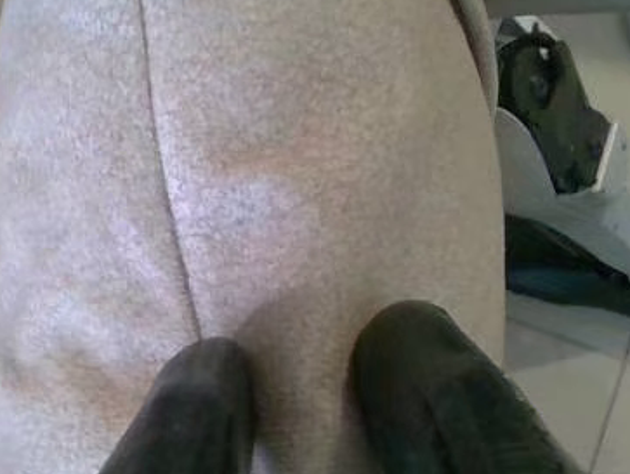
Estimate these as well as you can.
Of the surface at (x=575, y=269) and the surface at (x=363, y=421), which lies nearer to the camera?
surface at (x=363, y=421)

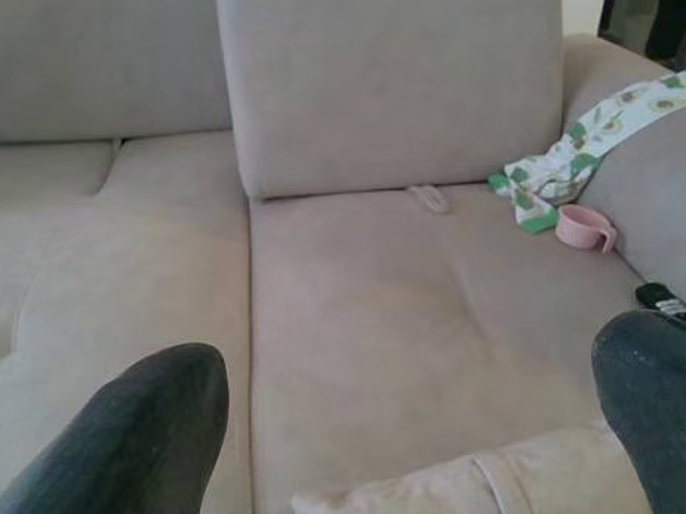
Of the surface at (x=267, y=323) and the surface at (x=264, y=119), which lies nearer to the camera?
surface at (x=267, y=323)

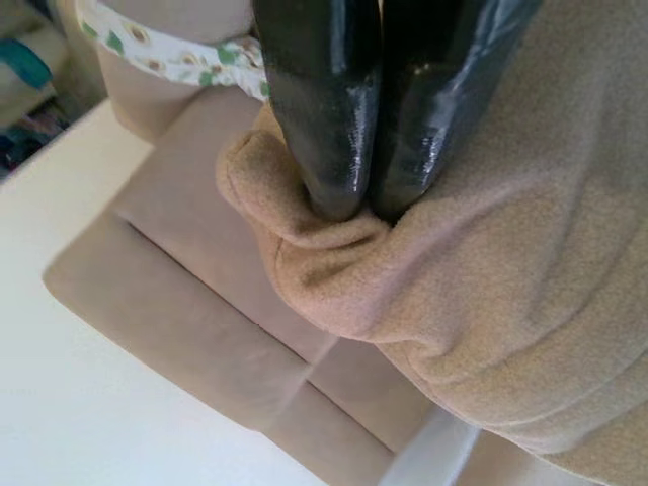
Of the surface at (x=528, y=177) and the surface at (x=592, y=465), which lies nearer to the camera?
surface at (x=528, y=177)

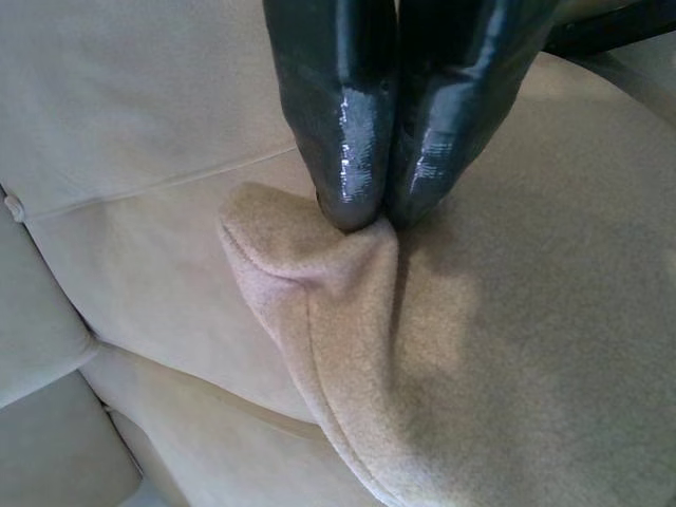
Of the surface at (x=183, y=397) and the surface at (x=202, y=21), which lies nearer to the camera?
surface at (x=202, y=21)

